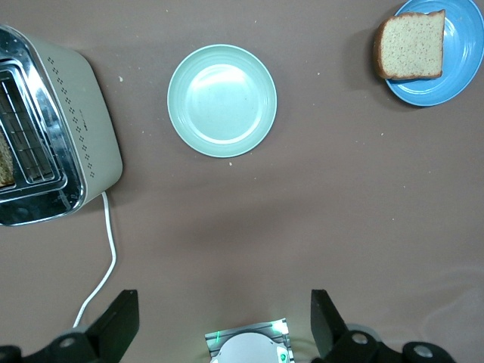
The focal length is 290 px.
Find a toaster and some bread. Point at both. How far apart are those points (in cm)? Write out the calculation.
Toaster: pixel (61, 158), depth: about 38.2 cm
Bread: pixel (409, 38), depth: about 51.0 cm
Offset across the image: about 57.5 cm
Depth offset = 51.0 - 38.2 = 12.8 cm
Total distance = sqrt(offset across the image^2 + depth offset^2) = sqrt(57.5^2 + 12.8^2) = 58.9 cm
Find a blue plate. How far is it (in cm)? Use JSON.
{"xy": [464, 24], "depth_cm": 53.8}
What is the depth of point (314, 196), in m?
0.619
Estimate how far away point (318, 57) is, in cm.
54.6
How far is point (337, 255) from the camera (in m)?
0.660
